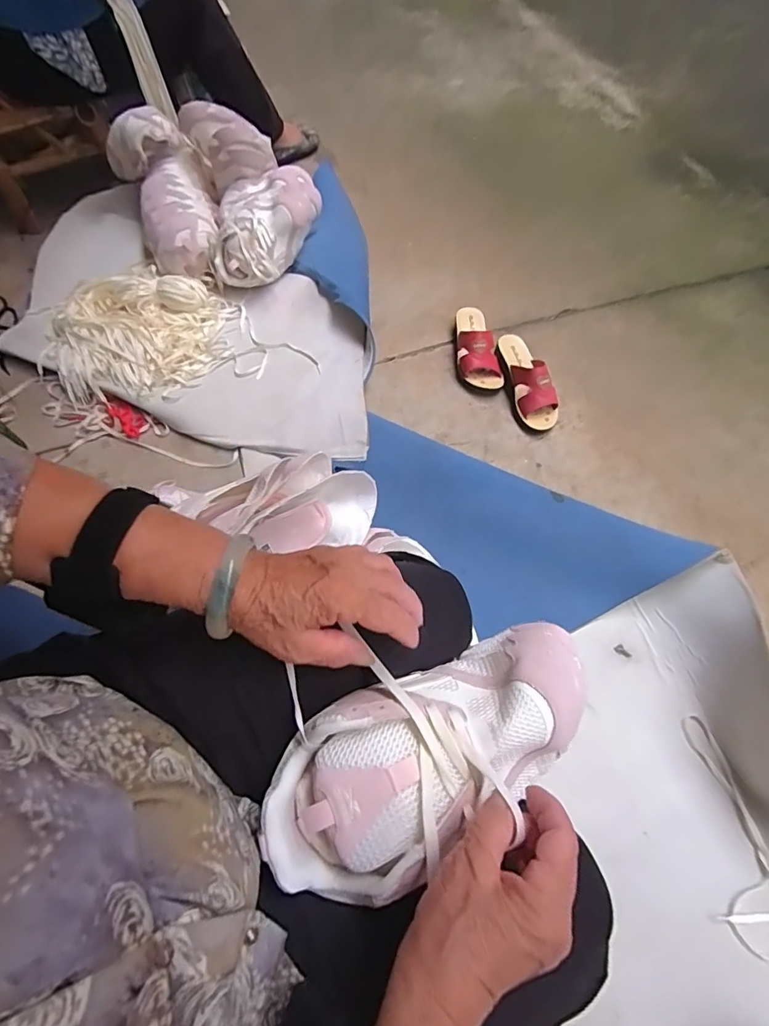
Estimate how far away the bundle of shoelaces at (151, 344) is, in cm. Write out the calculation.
Edges: (51, 360), (233, 308)
Physical size across the line of sight ≈ 39.6 cm
Size in pixels = sqrt((233 - 51)^2 + (360 - 308)^2) = 189 px
Focal length ≈ 480 px
Distance from the camera = focal length * physical size / size in pixels = 480 * 39.6 / 189 = 100.6 cm
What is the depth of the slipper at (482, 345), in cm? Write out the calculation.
Edges: (464, 307), (485, 391)
Physical size across the line of sight ≈ 18.9 cm
Size in pixels = sqrt((485 - 464)^2 + (391 - 307)^2) = 87 px
Distance from the camera = focal length * physical size / size in pixels = 480 * 18.9 / 87 = 104.3 cm
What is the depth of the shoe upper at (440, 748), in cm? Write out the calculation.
Edges: (258, 840), (581, 685)
Physical size across the line of sight ≈ 25.1 cm
Size in pixels = sqrt((581 - 258)^2 + (840 - 685)^2) = 358 px
Distance from the camera = focal length * physical size / size in pixels = 480 * 25.1 / 358 = 33.7 cm
